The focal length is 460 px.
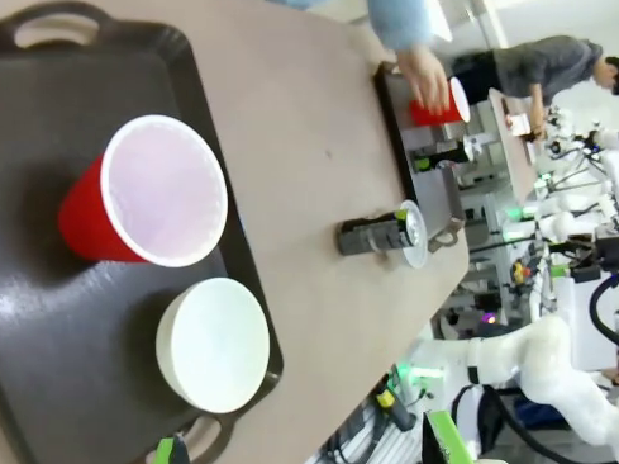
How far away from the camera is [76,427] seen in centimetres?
29.4

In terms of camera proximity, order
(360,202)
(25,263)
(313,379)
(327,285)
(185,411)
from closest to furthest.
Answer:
(25,263), (185,411), (313,379), (327,285), (360,202)

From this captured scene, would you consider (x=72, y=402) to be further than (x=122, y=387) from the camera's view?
No

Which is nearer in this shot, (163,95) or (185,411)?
(185,411)

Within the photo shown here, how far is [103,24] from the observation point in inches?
13.85

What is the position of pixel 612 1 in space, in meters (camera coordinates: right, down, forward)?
(2.923, -2.246, 3.346)

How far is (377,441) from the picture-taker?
3.052 feet

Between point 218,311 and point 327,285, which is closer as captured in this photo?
point 218,311

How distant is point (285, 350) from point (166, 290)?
17.9cm

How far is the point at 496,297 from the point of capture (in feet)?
9.39

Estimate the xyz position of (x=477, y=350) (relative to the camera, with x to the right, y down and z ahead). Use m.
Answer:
(0.410, 0.281, 1.036)

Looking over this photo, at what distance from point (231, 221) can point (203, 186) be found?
13.2 cm

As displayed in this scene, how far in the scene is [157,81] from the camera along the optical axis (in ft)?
1.37

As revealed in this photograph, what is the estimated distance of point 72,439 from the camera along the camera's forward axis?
0.946 ft

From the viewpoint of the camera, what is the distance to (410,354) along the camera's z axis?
110.2 cm

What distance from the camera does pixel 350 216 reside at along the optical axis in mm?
684

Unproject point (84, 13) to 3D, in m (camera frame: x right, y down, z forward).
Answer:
(-0.188, -0.189, 0.328)

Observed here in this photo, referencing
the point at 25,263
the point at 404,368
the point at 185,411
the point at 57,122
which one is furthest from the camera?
the point at 404,368

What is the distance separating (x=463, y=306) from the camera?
3018 mm

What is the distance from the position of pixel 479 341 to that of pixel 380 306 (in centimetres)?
47.7

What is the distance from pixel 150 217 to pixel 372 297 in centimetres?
43.8

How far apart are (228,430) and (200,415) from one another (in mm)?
31

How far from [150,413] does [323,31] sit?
0.63 meters
